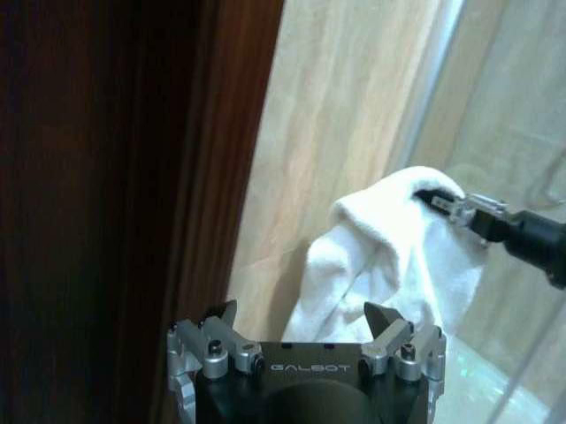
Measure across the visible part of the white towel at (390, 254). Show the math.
Actual span ≈ 26.1 cm
Opposite edges: (308, 254), (485, 254)
Span in the image = 485 - 308 = 177 px
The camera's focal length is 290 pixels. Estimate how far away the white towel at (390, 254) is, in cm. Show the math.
Distance = focal length * actual span / span in the image = 290 * 26.1 / 177 = 42.8 cm
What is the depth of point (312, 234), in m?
0.565
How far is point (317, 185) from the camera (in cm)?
51.5
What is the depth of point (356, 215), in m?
0.417
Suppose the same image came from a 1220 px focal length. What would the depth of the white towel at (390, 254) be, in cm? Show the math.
Distance = focal length * actual span / span in the image = 1220 * 26.1 / 177 = 179.9 cm
